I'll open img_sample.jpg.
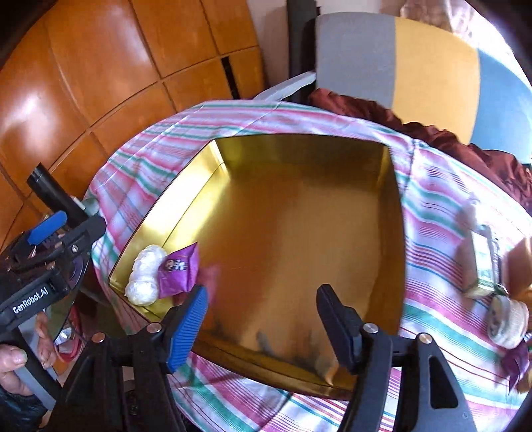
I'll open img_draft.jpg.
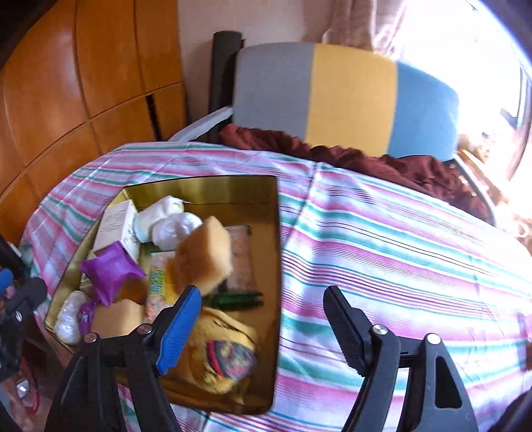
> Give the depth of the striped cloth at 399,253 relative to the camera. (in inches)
9.7 inches
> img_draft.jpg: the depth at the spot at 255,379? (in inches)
6.0 inches
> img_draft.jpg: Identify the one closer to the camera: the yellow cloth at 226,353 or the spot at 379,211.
the yellow cloth at 226,353
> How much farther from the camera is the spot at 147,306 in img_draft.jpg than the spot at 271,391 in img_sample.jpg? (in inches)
1.4 inches
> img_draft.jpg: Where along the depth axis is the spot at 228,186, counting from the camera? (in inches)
11.7 inches
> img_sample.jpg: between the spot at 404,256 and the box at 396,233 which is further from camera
the box at 396,233
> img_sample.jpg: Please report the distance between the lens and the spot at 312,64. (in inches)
29.3 inches
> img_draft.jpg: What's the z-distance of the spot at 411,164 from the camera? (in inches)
17.7 inches
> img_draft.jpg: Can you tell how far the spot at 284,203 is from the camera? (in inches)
12.4 inches
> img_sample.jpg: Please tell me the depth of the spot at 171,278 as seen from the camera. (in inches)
7.2 inches
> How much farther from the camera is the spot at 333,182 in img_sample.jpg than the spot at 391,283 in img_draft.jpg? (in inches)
1.9 inches
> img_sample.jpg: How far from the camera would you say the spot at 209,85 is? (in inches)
33.9 inches
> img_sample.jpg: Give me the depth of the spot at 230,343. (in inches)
6.8 inches
